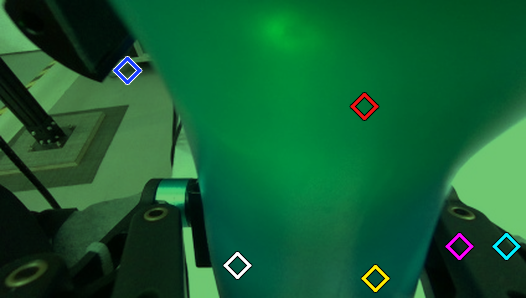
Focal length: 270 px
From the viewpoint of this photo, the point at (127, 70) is 88.0 in away.
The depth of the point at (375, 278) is 2.5 in.
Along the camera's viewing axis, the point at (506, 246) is 2.4 in out.
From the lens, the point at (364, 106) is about 1.7 in away.
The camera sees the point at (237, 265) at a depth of 2.7 in.
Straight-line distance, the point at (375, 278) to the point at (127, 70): 100.5 in.
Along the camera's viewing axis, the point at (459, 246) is 2.4 in out.
